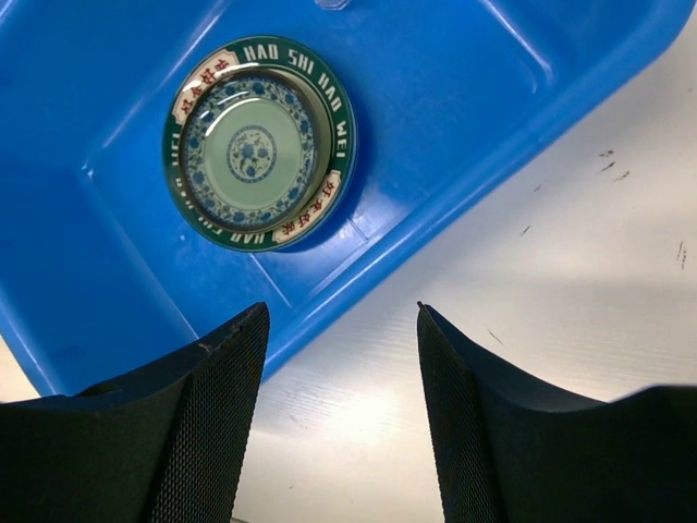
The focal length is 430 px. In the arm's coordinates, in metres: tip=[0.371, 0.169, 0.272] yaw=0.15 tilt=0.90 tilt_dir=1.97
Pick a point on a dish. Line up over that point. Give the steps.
Dish: pixel (253, 147)
Spot straight below the gripper: (437, 277)
Gap right in the picture ~ -0.166 m
Gap up in the picture ~ 0.121 m
Picture right, in the arm's axes = (cos(yaw), sin(yaw)) = (cos(0.15), sin(0.15)) = (0.989, 0.149)
Picture up, in the arm's axes = (-sin(yaw), cos(yaw)) = (-0.149, 0.989)
Move = gap right * picture right + gap up * picture up = -0.166 * (0.989, 0.149) + 0.121 * (-0.149, 0.989) = (-0.182, 0.095) m
Goal = tip + move = (0.371, 0.169) + (-0.182, 0.095) = (0.189, 0.264) m
Distance to move = sqrt((-0.182)**2 + 0.095**2) = 0.205 m
Already lined up (within 0.02 m)? 0.205 >= 0.02, so no
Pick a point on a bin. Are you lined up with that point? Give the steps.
Bin: pixel (436, 98)
Spot straight below the gripper: (437, 277)
Gap right in the picture ~ 0.001 m
Gap up in the picture ~ 0.159 m
Picture right, in the arm's axes = (cos(yaw), sin(yaw)) = (cos(0.15), sin(0.15)) = (0.989, 0.149)
Picture up, in the arm's axes = (-sin(yaw), cos(yaw)) = (-0.149, 0.989)
Move = gap right * picture right + gap up * picture up = 0.001 * (0.989, 0.149) + 0.159 * (-0.149, 0.989) = (-0.023, 0.157) m
Goal = tip + move = (0.371, 0.169) + (-0.023, 0.157) = (0.348, 0.326) m
Distance to move = sqrt((-0.023)**2 + 0.157**2) = 0.159 m
Lined up (within 0.02 m)? 0.159 >= 0.02, so no
